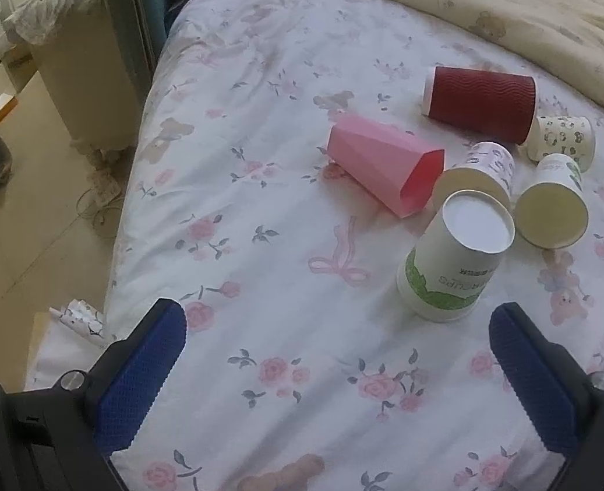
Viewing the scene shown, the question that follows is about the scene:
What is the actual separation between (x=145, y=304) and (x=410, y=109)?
349 mm

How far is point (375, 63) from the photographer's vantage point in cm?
44.5

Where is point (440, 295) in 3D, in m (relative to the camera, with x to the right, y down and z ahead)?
(0.094, 0.036, 0.233)

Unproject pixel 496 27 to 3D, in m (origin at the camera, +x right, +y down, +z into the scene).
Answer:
(0.320, -0.356, 0.450)

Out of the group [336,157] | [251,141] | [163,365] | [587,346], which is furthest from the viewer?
[251,141]

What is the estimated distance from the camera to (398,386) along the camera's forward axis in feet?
0.728

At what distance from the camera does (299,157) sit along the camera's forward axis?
0.346m

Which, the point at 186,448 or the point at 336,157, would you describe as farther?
the point at 336,157

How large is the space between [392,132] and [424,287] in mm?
135

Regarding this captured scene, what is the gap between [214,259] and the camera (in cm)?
26.9

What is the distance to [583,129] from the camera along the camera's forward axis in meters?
0.290

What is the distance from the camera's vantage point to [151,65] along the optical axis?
1.616 ft

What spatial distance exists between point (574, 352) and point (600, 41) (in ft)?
1.985

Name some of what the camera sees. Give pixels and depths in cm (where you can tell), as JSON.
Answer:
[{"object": "cream bear-print duvet", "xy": [596, 18], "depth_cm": 46.0}, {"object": "pink faceted cup", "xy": [382, 167], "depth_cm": 27.6}, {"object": "green band", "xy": [443, 297]}, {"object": "dark red ribbed cup", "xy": [480, 102], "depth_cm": 32.7}]

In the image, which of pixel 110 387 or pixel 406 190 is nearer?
pixel 110 387

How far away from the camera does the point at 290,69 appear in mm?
423

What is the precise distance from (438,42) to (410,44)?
55 mm

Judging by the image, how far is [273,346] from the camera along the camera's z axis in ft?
0.775
